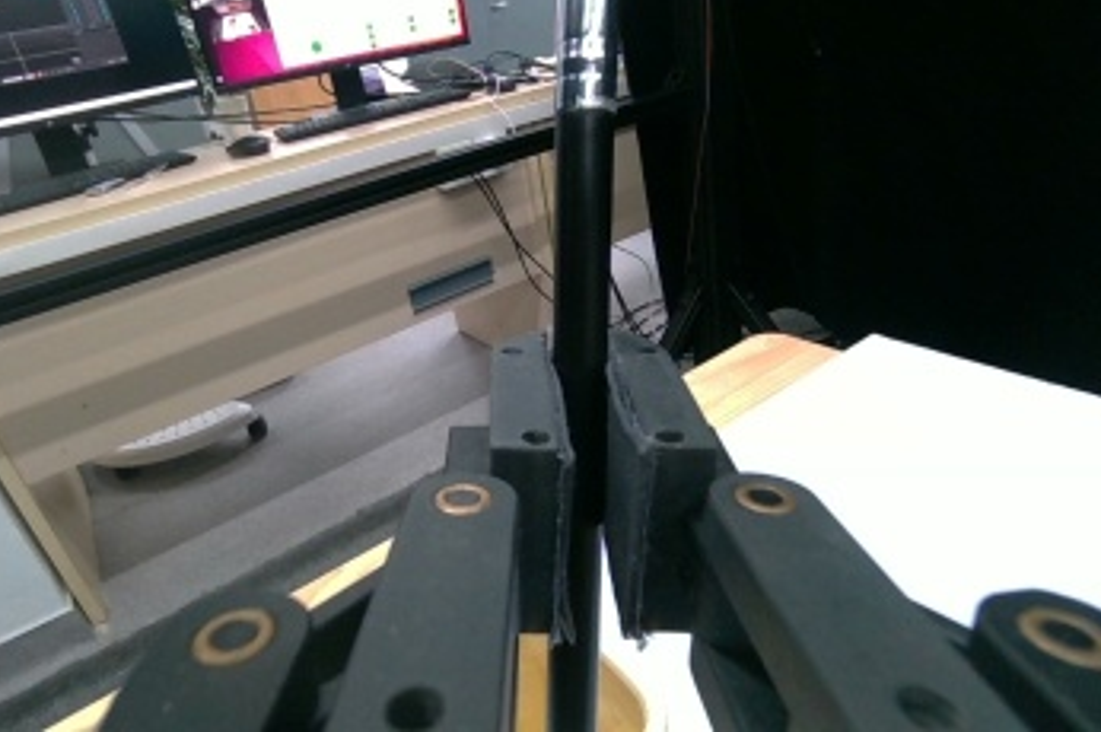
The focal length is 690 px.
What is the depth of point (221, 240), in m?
0.954
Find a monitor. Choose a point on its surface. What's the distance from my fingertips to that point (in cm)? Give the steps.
Where the fingertips would meet: at (562, 395), depth ~ 11.4 cm
Monitor: at (291, 23), depth ~ 152.1 cm
Forward = object depth - fingertip depth = 152.1 - 11.4 = 140.7 cm
Right of the fingertips ~ -48.1 cm
Down from the fingertips ~ -73.0 cm
Distance = sqrt(forward**2 + right**2 + down**2) = sqrt(140.7**2 + (-48.1)**2 + (-73.0)**2) = 165.6 cm
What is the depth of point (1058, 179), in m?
1.071
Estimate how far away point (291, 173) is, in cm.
124.0
